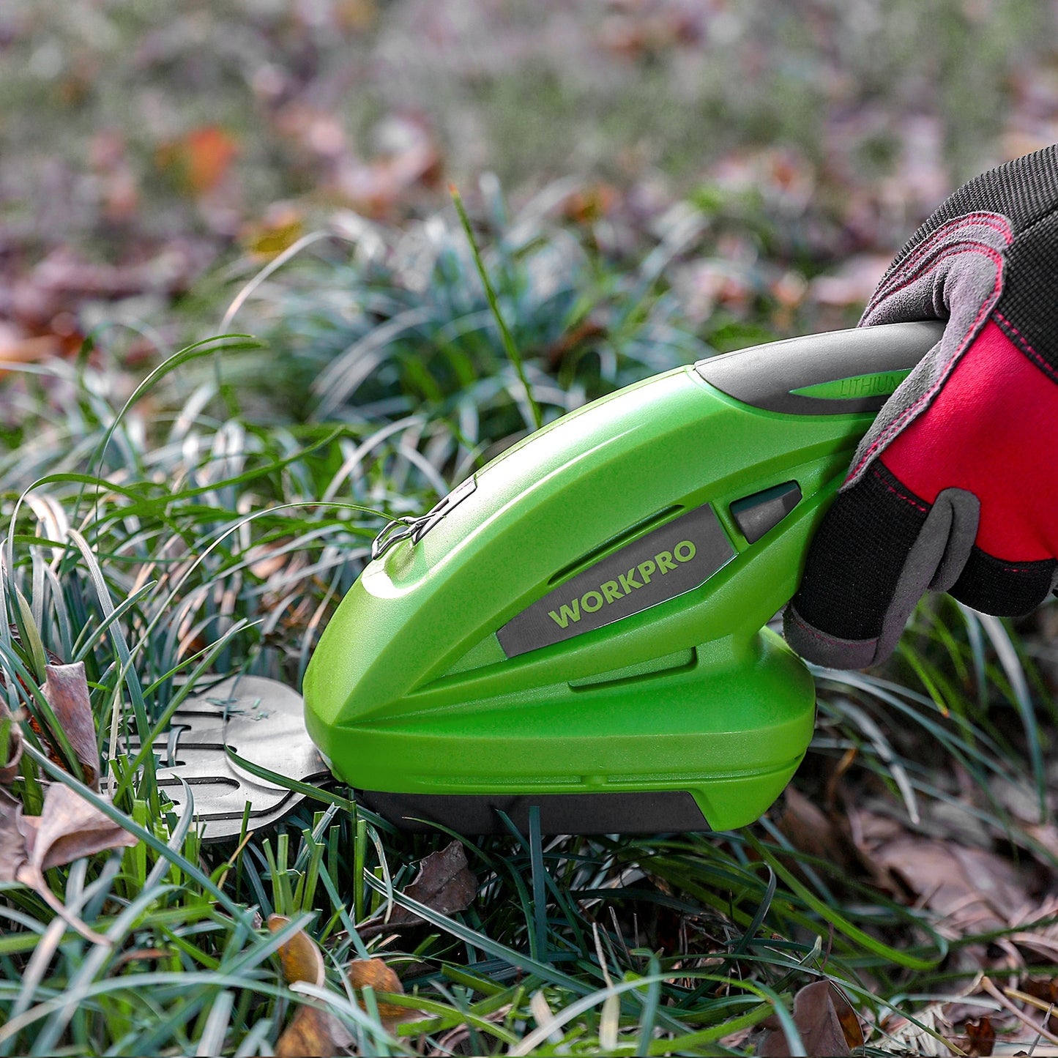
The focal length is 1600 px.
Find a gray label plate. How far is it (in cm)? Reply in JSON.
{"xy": [623, 582], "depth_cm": 43.2}
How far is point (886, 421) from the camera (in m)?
0.421
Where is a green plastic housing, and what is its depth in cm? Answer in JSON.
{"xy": [622, 672], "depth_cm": 44.3}
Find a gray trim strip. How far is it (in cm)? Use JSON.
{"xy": [819, 365], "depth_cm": 42.9}
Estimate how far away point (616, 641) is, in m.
0.437
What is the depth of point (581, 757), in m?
0.441
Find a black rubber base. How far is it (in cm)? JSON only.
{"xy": [550, 813], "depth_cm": 45.1}
